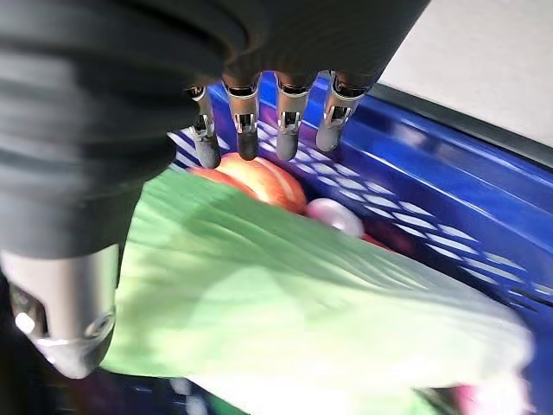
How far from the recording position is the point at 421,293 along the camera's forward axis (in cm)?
17.6

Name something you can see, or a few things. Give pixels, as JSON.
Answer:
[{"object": "reddish-orange fruit", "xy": [255, 177]}, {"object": "blue slotted wall", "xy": [449, 217]}, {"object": "pale bulb", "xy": [333, 217]}, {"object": "cabbage", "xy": [302, 303]}]

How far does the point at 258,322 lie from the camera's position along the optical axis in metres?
0.145

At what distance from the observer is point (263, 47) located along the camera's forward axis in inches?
2.61

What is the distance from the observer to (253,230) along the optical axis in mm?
167

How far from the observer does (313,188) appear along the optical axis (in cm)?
27.6

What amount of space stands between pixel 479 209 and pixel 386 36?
165 millimetres

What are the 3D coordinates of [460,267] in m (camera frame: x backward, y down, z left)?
(-0.227, 0.040, -0.163)

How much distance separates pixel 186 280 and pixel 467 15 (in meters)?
0.198

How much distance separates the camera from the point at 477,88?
0.507 feet

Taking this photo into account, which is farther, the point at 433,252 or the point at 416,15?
the point at 433,252

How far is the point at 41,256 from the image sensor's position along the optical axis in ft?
0.179

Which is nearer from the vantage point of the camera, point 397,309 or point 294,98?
point 294,98

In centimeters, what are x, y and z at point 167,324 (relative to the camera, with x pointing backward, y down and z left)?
(-13.2, 5.1, 4.6)

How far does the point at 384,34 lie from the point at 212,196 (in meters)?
0.130

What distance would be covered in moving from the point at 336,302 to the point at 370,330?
26 mm

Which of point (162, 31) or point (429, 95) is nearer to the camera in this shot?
point (162, 31)

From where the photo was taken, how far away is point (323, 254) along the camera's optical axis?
0.567 feet
